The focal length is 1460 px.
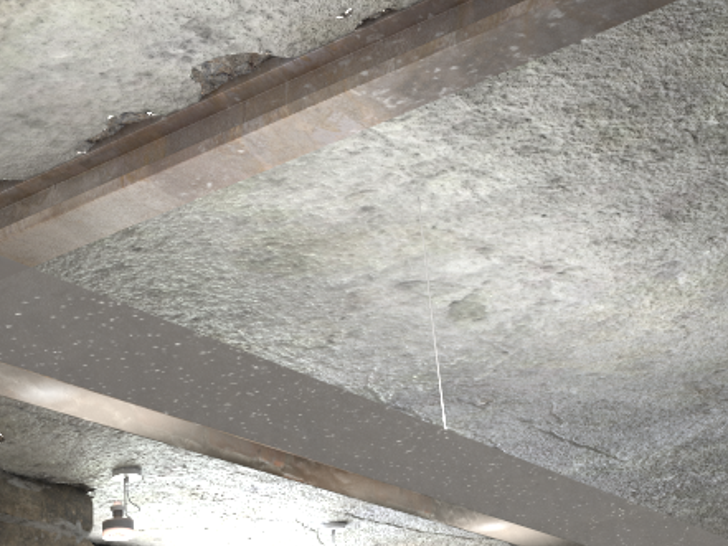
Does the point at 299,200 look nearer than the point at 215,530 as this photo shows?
Yes

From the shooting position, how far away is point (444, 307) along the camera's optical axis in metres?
2.78

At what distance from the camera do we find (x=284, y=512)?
406 centimetres

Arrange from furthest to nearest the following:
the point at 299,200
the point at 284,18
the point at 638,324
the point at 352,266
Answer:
1. the point at 638,324
2. the point at 352,266
3. the point at 299,200
4. the point at 284,18

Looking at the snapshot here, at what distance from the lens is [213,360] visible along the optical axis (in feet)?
5.55

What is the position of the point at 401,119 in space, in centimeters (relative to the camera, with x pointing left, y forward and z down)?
(-5, 210, -22)

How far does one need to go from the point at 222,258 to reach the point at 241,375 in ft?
2.54

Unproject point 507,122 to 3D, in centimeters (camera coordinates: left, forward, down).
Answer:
(-21, 214, -22)

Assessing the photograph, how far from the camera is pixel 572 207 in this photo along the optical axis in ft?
7.95

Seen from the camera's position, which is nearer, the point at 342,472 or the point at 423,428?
the point at 342,472

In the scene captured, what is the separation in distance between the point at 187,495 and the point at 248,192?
5.65 feet

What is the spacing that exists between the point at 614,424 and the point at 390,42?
1.92 metres

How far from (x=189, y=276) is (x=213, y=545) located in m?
1.97

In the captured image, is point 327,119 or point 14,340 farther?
point 327,119

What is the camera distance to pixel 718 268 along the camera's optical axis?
2.72 m

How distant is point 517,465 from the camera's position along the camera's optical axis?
7.45ft

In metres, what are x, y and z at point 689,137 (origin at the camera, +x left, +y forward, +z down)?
(-0.50, 2.23, -0.21)

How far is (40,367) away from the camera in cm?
145

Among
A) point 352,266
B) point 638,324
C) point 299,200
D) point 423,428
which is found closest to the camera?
point 423,428

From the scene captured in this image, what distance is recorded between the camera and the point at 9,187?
7.17ft

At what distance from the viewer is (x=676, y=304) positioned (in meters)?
2.87

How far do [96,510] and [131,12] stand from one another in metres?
2.30

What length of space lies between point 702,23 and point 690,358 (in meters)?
1.37
